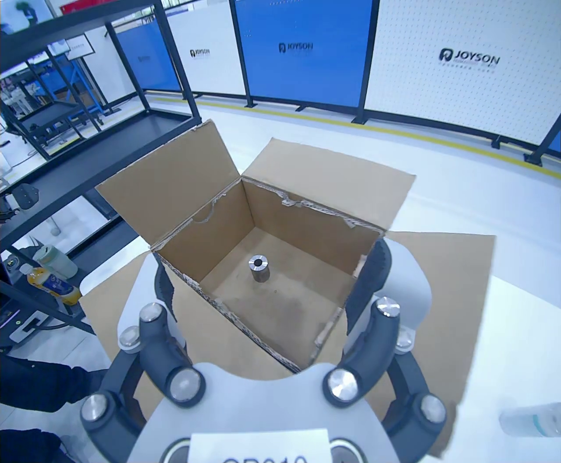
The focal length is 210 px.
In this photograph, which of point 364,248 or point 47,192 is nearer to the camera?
point 364,248

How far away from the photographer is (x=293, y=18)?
188.6 centimetres

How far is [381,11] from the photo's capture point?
5.148 feet

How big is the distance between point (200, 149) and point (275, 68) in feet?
8.452

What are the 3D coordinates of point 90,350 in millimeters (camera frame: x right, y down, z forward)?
(-890, 578, 966)

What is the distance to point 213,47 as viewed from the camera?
98.89 inches

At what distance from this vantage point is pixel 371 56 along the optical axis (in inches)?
72.24

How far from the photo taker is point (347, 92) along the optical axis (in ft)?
7.027

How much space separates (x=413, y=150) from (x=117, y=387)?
221.5 cm

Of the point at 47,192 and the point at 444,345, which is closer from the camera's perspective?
the point at 444,345

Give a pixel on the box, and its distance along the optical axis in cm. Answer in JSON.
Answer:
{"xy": [211, 227], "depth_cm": 42.7}

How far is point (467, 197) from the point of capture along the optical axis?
136.6cm

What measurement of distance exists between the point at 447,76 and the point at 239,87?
228.7cm

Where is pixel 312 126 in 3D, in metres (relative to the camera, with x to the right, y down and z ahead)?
(0.376, -1.095, 2.252)

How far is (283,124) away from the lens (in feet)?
7.715

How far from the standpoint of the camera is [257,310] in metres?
0.412

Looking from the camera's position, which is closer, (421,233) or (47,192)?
(421,233)

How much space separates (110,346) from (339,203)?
1.183 ft
